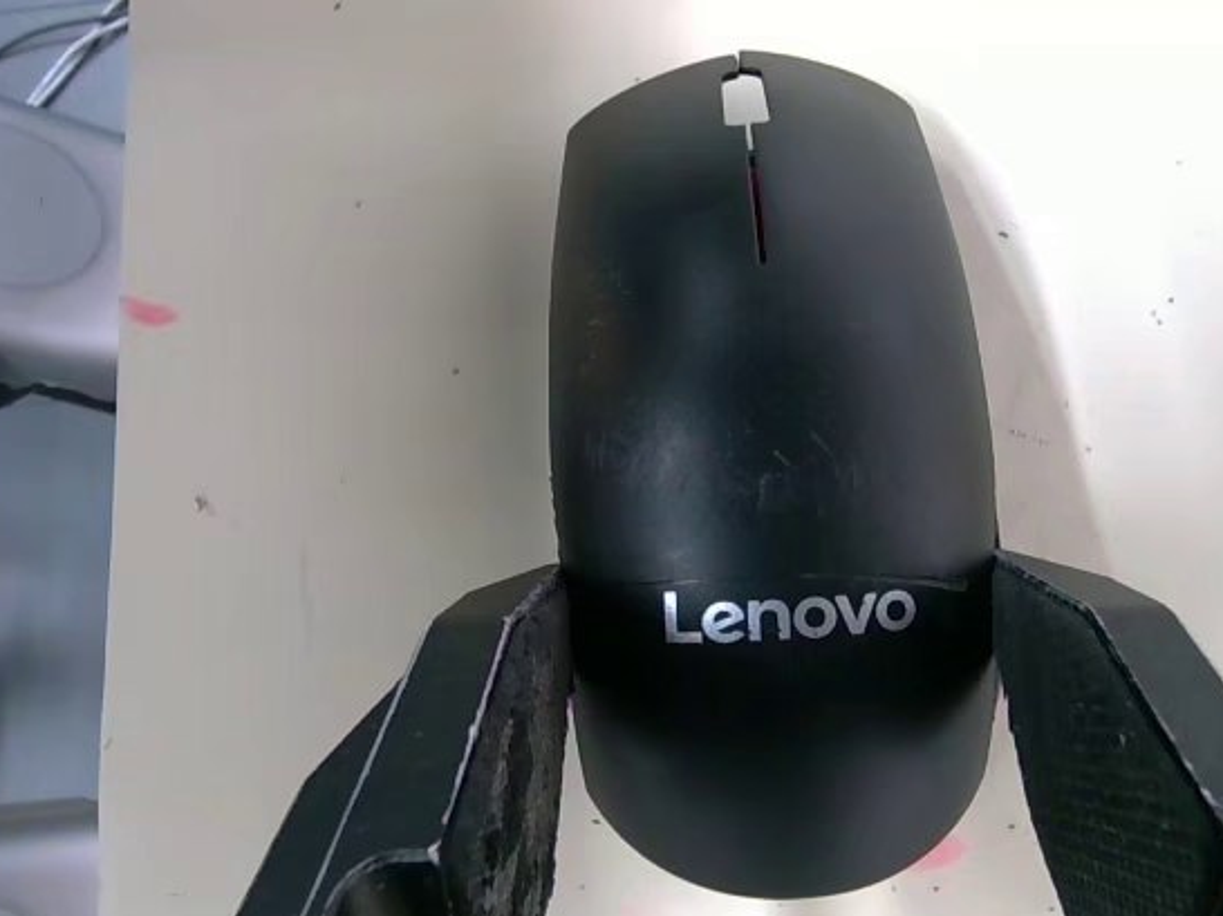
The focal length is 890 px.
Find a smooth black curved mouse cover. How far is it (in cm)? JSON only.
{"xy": [773, 498], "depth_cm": 9.3}
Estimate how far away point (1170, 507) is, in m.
0.14
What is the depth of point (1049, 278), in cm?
15.1
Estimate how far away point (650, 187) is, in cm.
11.1
